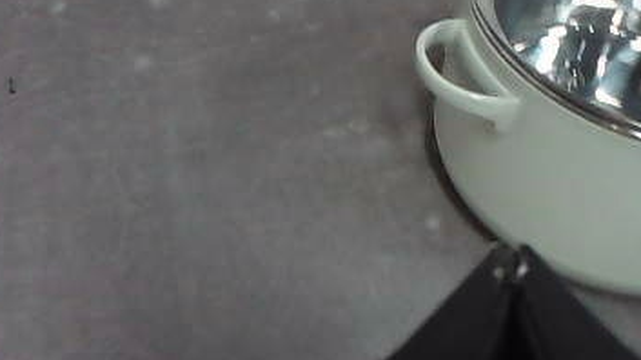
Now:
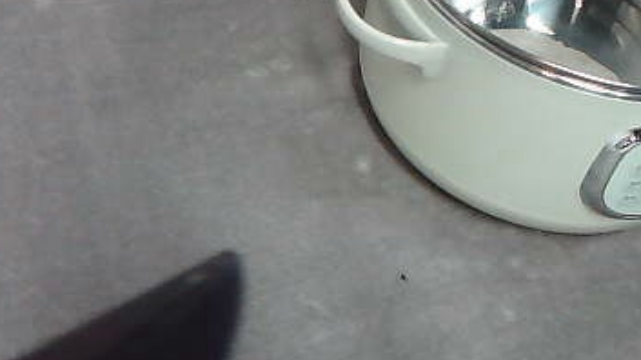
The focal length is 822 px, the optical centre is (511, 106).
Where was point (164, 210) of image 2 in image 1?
[242, 258]
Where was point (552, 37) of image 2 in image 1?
[621, 108]
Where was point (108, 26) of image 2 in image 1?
[200, 86]
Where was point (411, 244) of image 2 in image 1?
hidden
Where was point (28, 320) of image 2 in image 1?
[108, 357]
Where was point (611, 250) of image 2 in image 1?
out of view
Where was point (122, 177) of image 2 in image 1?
[205, 225]
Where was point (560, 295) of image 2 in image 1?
out of view
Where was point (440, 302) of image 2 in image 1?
out of view
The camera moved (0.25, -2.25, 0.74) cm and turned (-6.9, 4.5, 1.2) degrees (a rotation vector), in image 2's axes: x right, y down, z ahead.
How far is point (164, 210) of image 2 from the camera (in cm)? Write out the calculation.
Same point in image 1: (242, 258)
Lens distortion: small
With the camera's turn undone = (242, 258) rotated by (6.9, -4.5, -1.2) degrees = (176, 167)
Disparity in y = 167 − 210 = -43 px
Pixels from centre = 167 − 106 = 61 px
Depth = (focal length × move down − pixels from centre × move ahead) ÷ disparity = (822 × (-2.25) − 61 × 0.74) ÷ (-43) = (-1849.5 − 45.14) ÷ (-43) = -1894.64 ÷ (-43) = 44.1 cm
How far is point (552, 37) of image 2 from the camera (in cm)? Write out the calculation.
Same point in image 1: (621, 108)
Lens distortion: small
With the camera's turn undone = (621, 108) rotated by (6.9, -4.5, -1.2) degrees = (555, 7)
Disparity in y = 7 − 37 = -30 px
Pixels from centre = 7 − 106 = -99 px
Depth = (focal length × move down − pixels from centre × move ahead) ÷ disparity = (822 × (-2.25) − (-99) × 0.74) ÷ (-30) = (-1849.5 − (-73.26)) ÷ (-30) = -1776.24 ÷ (-30) = 59.2 cm
